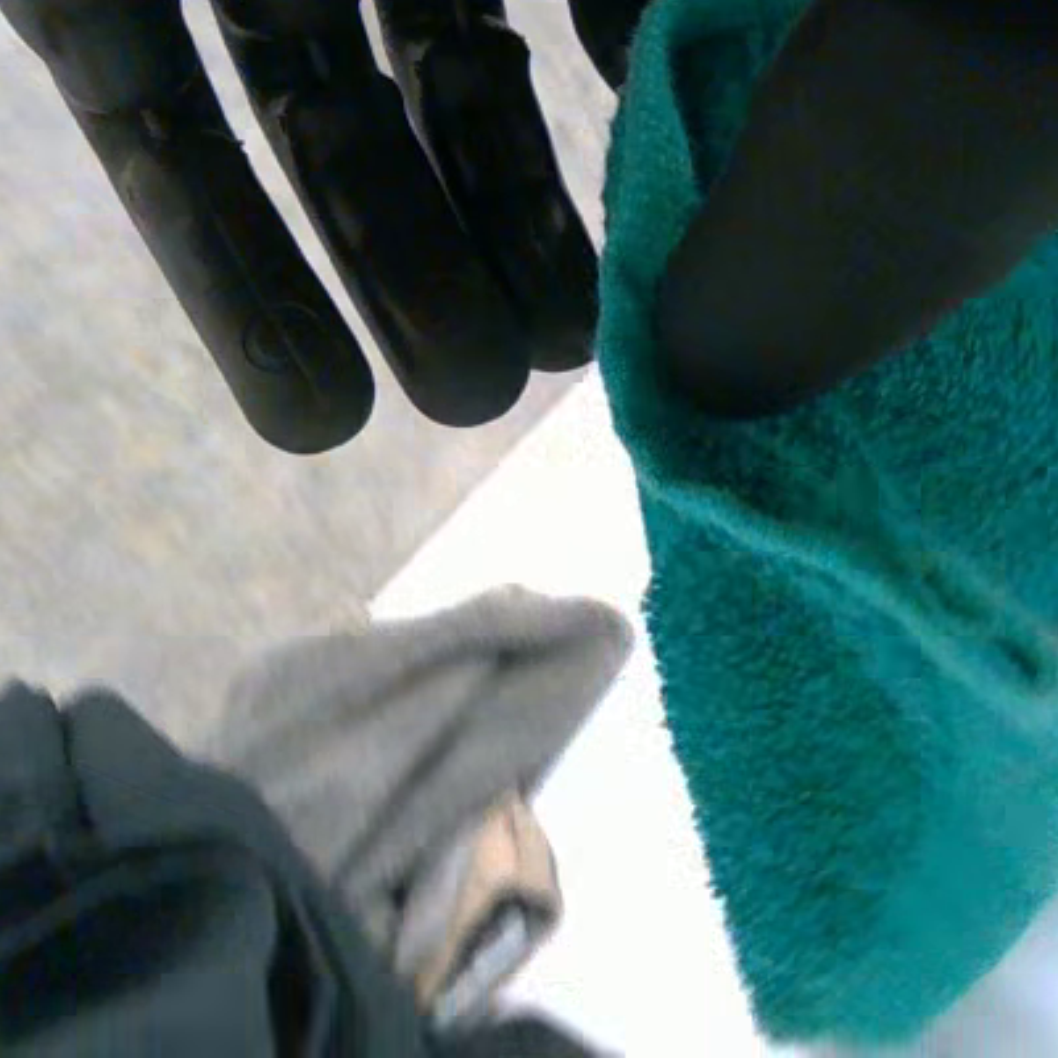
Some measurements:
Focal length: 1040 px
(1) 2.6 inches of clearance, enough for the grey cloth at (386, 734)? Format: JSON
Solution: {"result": false}
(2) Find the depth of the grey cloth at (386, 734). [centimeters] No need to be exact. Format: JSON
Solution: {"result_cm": 43}
